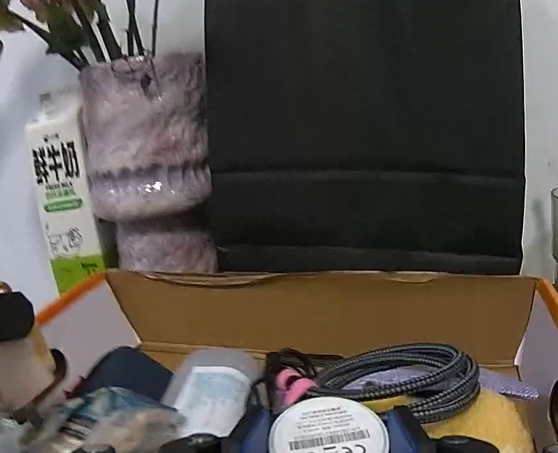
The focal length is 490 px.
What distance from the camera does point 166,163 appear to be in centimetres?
42.1

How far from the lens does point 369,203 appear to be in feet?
1.232

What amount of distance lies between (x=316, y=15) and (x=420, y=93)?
0.101m

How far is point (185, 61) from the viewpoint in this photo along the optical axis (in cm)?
41.7

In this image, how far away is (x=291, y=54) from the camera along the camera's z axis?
0.367 meters

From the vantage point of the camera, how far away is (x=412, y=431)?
0.349 feet

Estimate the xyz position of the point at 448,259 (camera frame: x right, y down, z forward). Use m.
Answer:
(0.131, 0.024, 0.360)

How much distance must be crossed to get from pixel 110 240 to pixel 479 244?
378mm

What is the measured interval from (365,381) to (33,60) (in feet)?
1.992

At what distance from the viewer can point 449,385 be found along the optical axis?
0.190 m

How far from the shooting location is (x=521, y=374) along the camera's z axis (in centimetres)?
27.9

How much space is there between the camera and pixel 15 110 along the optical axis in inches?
24.00

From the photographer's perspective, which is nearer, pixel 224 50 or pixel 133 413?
pixel 133 413

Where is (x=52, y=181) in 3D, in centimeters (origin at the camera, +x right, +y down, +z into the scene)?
(-24.3, -5.5, 48.3)

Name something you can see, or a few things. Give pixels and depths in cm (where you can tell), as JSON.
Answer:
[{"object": "yellow plush", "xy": [499, 419], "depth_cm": 17.4}, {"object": "round white disc", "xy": [329, 449], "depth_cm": 12.2}, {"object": "black paper bag", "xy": [361, 105], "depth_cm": 35.9}, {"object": "braided cable", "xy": [407, 370]}]

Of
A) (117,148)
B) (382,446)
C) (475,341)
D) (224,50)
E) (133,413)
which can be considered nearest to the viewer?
(382,446)

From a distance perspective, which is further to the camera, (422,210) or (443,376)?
(422,210)

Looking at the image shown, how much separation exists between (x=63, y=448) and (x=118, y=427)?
3.3cm
